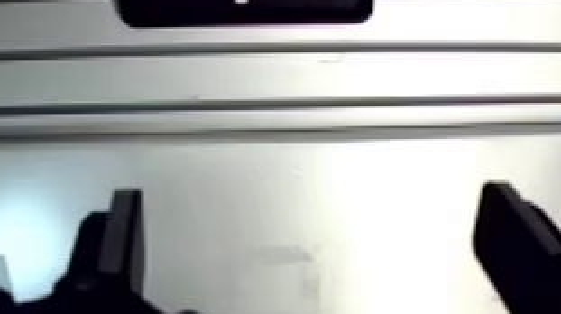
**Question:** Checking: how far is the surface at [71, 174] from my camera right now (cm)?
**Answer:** 57.8cm

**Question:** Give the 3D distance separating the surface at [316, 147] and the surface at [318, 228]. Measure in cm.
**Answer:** 8.3cm

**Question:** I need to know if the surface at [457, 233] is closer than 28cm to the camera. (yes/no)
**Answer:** no

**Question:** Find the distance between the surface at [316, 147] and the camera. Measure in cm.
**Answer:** 59.7cm

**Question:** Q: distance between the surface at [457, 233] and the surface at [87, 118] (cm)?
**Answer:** 36.7cm

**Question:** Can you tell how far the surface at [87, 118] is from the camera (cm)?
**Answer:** 57.0cm

